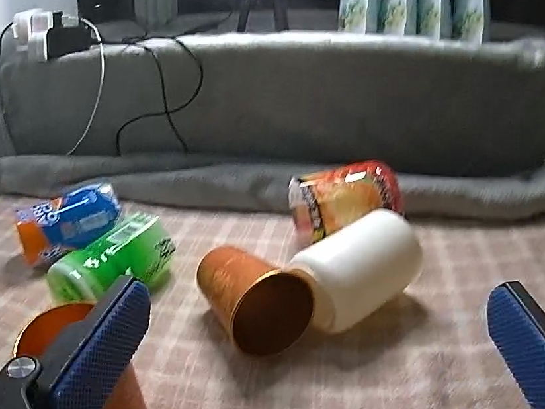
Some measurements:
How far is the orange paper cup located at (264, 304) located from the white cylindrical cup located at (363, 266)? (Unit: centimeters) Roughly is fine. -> About 9 cm
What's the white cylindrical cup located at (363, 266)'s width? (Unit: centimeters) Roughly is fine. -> About 7 cm
